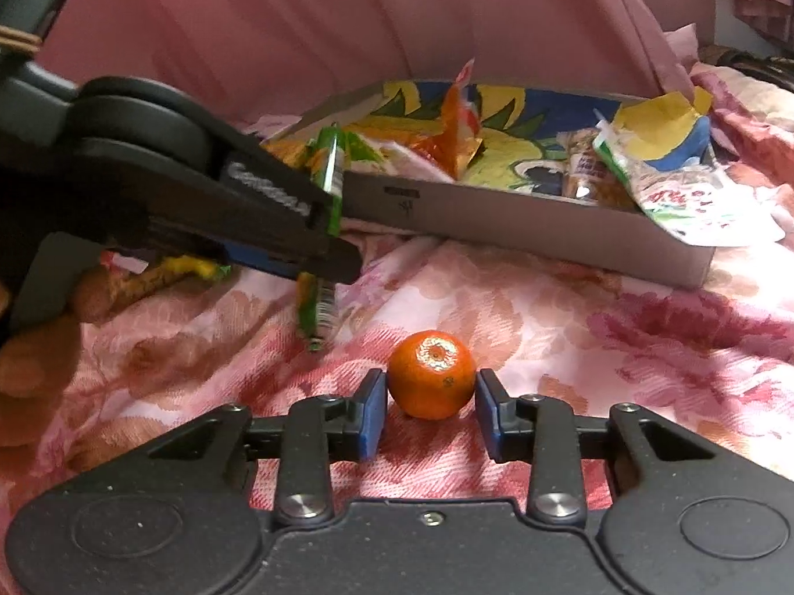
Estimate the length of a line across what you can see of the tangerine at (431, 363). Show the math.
Actual size ≈ 2.9 cm
Endpoints: (431, 330), (431, 420)
Size in pixels = 420 − 330 = 90 px
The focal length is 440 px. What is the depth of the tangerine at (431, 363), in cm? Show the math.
Distance from the camera = focal length × actual size ÷ size in pixels = 440 × 2.9 ÷ 90 = 14.2 cm
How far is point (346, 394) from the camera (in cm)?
17.0
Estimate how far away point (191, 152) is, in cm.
8.2
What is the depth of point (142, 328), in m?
0.203
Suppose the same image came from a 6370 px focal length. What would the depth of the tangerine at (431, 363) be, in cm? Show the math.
Distance from the camera = focal length × actual size ÷ size in pixels = 6370 × 2.9 ÷ 90 = 205.3 cm
